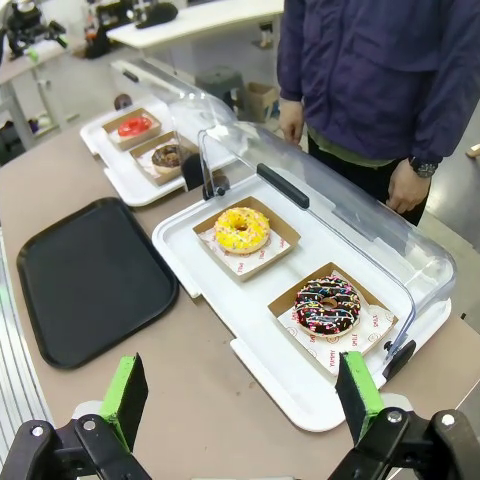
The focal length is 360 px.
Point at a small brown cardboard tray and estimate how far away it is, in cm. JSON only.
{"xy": [285, 239], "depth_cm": 61.5}
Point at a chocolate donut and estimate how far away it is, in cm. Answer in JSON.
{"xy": [327, 304], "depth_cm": 49.5}
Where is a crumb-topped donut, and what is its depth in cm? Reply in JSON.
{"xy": [242, 229], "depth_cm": 62.0}
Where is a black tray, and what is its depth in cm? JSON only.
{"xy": [96, 279], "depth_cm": 59.7}
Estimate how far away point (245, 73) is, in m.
2.89
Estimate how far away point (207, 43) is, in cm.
293.1
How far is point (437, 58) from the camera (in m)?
0.55
